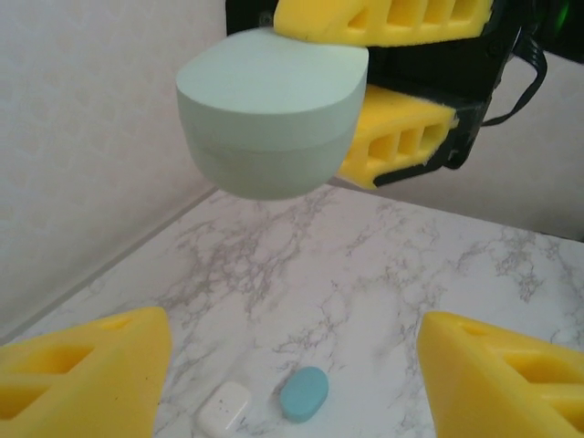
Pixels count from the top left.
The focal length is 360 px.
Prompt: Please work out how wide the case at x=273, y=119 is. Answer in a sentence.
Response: It's about 38 millimetres across.

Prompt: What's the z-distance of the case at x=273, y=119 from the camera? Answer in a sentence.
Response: The camera is 65 millimetres from the case at x=273, y=119.

